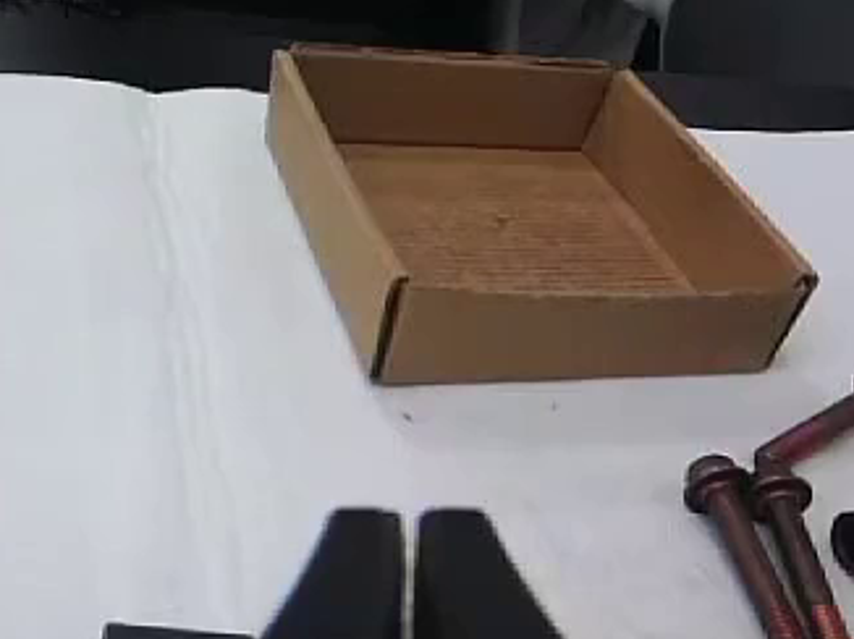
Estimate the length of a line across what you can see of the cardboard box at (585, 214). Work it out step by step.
Physical size ≈ 16.4 cm
Edge pixels: (299, 214), (761, 214)
Apparent size = 761 − 299 = 462 px
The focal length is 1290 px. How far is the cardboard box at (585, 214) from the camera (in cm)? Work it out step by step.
Distance from the camera = focal length × physical size ÷ apparent size = 1290 × 16.4 ÷ 462 = 45.8 cm
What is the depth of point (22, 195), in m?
0.445
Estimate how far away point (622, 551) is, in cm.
36.3
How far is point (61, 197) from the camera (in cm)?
44.8
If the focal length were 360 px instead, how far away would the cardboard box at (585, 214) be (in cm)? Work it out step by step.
Distance from the camera = focal length × physical size ÷ apparent size = 360 × 16.4 ÷ 462 = 12.8 cm
